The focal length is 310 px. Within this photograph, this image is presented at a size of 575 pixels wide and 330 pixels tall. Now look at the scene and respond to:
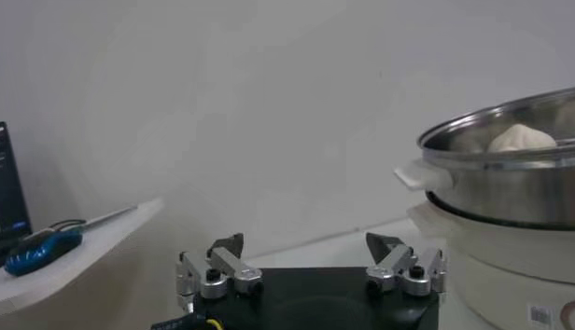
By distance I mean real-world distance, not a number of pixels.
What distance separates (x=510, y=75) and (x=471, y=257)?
1.576 ft

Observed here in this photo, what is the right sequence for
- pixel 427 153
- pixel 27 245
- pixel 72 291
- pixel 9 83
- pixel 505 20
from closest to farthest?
pixel 427 153 < pixel 27 245 < pixel 505 20 < pixel 9 83 < pixel 72 291

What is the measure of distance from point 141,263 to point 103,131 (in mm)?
319

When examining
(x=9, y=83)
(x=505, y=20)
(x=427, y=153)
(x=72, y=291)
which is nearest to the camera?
(x=427, y=153)

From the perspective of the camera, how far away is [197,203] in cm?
70.5

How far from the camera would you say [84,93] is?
66.8cm

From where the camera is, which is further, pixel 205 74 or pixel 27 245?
pixel 205 74

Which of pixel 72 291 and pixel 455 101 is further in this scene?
pixel 72 291

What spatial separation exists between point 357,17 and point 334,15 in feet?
0.150

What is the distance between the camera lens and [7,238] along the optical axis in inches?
24.54

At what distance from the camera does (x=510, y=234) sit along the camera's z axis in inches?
11.08

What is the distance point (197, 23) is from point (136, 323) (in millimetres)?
724

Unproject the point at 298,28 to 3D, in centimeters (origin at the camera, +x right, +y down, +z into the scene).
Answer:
(2.2, -28.0, 63.4)

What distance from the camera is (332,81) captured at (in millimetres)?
650

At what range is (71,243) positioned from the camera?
0.429m

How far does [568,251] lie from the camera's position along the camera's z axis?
25.6cm

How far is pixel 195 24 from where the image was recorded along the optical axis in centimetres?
63.8

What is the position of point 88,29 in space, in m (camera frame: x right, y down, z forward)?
(-0.419, -0.285, 0.645)

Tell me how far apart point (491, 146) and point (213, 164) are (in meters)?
0.521

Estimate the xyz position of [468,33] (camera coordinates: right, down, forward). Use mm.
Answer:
(366, -267, 623)

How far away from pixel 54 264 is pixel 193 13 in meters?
0.514

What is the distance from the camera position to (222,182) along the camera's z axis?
2.280ft
